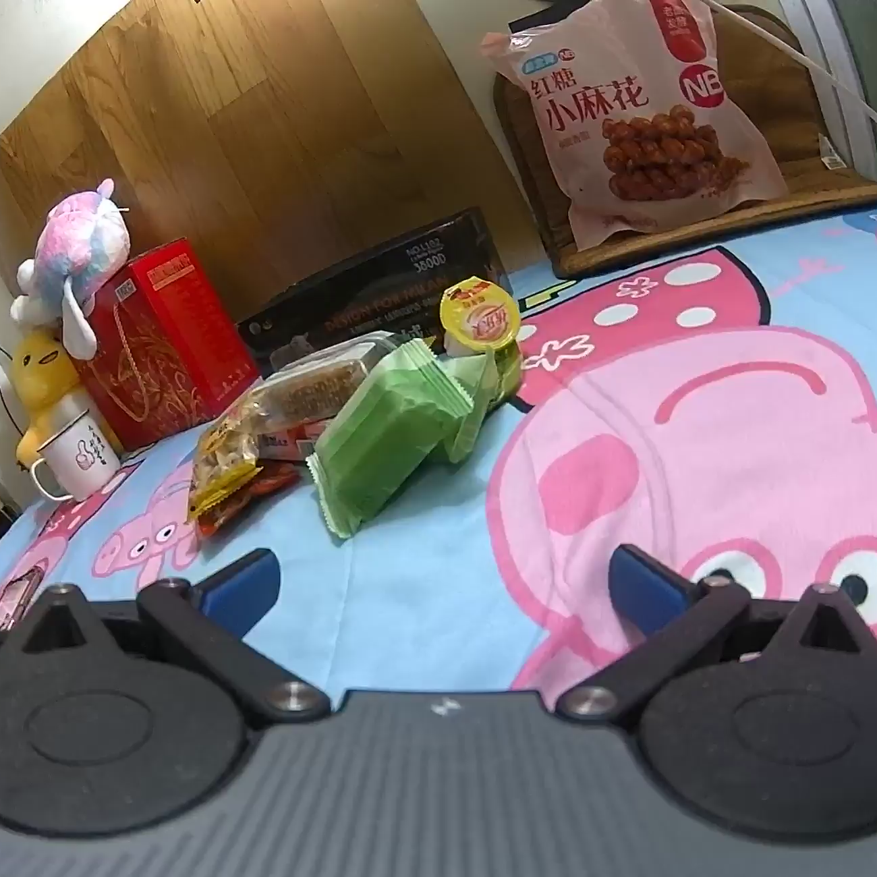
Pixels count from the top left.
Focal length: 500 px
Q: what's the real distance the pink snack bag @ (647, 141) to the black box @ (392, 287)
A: Close to 25.1 cm.
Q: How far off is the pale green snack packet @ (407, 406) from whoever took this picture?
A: The depth is 20.9 cm.
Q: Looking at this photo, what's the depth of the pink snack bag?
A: Approximately 34.4 cm.
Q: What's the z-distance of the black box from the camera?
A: I'd estimate 34.2 cm.
